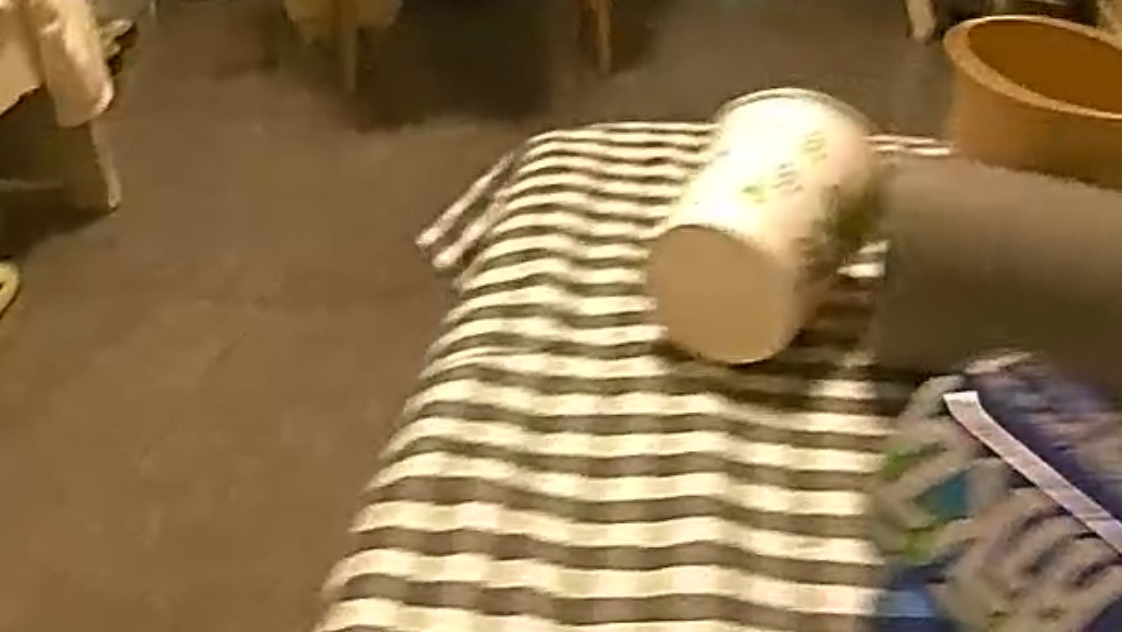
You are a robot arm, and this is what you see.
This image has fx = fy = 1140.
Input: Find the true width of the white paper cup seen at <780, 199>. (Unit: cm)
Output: Somewhere near 5.6cm.
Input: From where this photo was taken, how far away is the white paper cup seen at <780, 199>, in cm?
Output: 34.9cm.
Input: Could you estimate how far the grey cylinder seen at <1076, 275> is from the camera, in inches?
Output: 12.4in from the camera.
